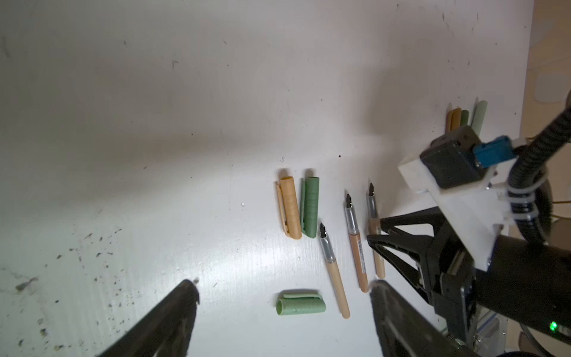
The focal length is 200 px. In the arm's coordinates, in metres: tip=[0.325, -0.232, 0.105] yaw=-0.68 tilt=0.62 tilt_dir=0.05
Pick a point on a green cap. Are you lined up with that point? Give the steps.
Green cap: pixel (294, 304)
Going straight down, the gripper lands at: (233, 234)
Gap right in the picture ≈ 0.057 m
Gap up in the picture ≈ -0.074 m
Picture right, in the arm's axes = (cos(yaw), sin(yaw)) = (cos(-0.68), sin(-0.68)) = (0.778, -0.629)
Picture up, in the arm's axes = (-sin(yaw), cos(yaw)) = (0.629, 0.778)
Move = gap right · picture right + gap up · picture up = 0.057 · (0.778, -0.629) + (-0.074) · (0.629, 0.778) = (-0.002, -0.093) m
New position = tip + move = (0.325, -0.232) + (-0.002, -0.093) = (0.323, -0.325) m
Distance to move = √((-0.002)² + (-0.093)²) = 0.093 m
Lined up (within 0.02 m)? 0.093 ≥ 0.02, so no
